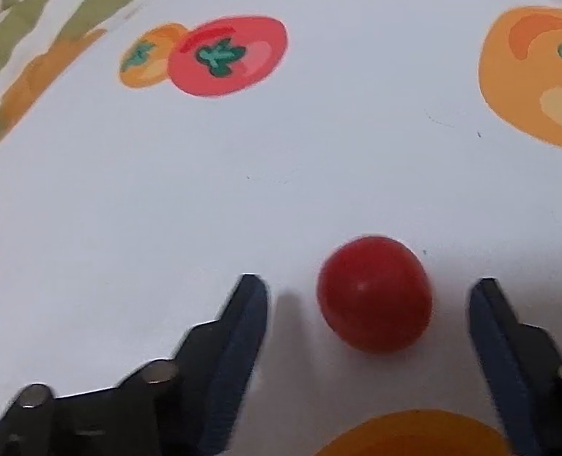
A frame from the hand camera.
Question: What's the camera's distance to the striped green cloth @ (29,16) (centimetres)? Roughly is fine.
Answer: Roughly 57 cm

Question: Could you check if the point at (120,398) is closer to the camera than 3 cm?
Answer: No

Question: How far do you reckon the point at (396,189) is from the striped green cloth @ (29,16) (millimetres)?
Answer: Roughly 684 mm

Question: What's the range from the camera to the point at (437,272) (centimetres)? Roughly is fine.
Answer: Roughly 14 cm

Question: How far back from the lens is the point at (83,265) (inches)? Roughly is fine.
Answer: Roughly 7 in

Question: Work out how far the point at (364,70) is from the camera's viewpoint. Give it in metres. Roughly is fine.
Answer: Roughly 0.18 m

